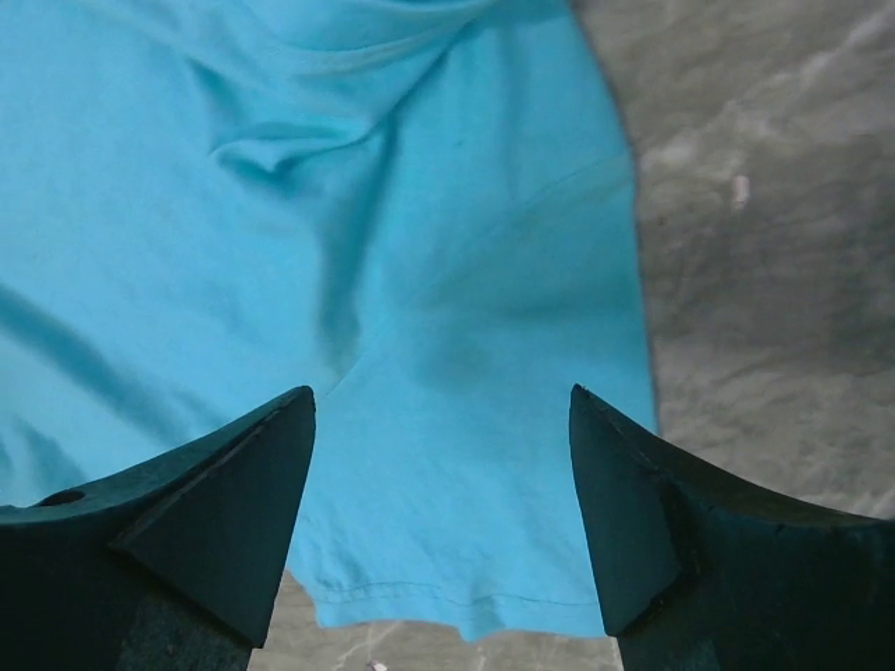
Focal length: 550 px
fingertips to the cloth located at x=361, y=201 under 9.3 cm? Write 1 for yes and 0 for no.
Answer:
1
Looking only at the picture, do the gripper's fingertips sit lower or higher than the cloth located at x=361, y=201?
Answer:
lower
